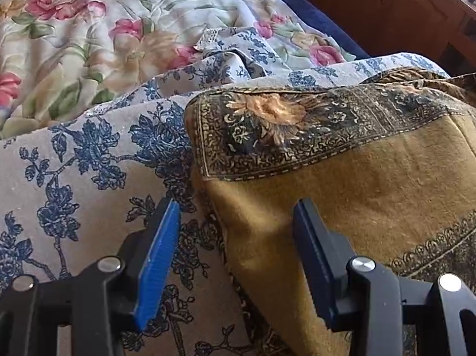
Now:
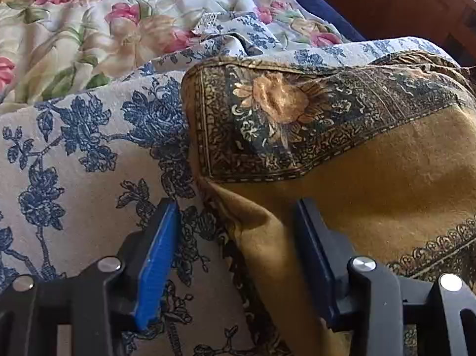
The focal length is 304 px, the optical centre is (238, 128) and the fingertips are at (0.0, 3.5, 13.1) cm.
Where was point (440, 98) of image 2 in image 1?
[430, 112]
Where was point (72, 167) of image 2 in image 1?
[86, 185]
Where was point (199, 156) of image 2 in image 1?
[198, 168]
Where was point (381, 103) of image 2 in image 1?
[373, 116]
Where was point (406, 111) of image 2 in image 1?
[396, 124]
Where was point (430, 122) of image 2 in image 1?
[419, 135]
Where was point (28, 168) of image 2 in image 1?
[45, 185]
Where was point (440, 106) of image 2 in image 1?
[429, 119]
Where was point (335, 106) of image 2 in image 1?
[331, 117]
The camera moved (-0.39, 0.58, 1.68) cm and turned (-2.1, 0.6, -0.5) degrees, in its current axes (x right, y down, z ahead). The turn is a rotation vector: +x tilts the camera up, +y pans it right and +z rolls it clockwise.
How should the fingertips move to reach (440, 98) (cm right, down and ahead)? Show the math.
In image 1: (430, 112)
Lens distortion: too large to triangulate
Estimated depth ~ 14.7 cm
Right of the camera ~ 11.7 cm
Down from the camera ~ -1.7 cm
From the fingertips = (right, down, depth) - fingertips = (11.7, -1.7, 14.7) - (0.0, 3.5, 13.1) = (11.7, -5.2, 1.6) cm
Would the fingertips close on that exact spot? no
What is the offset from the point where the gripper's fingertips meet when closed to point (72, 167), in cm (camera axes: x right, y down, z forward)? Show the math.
In image 1: (86, 185)
Lens distortion: too large to triangulate
Estimated depth ~ 12.8 cm
Right of the camera ~ -7.9 cm
Down from the camera ~ 1.9 cm
From the fingertips = (right, down, depth) - fingertips = (-7.9, 1.9, 12.8) - (0.0, 3.5, 13.1) = (-7.9, -1.6, -0.3) cm
Would the fingertips close on that exact spot? no
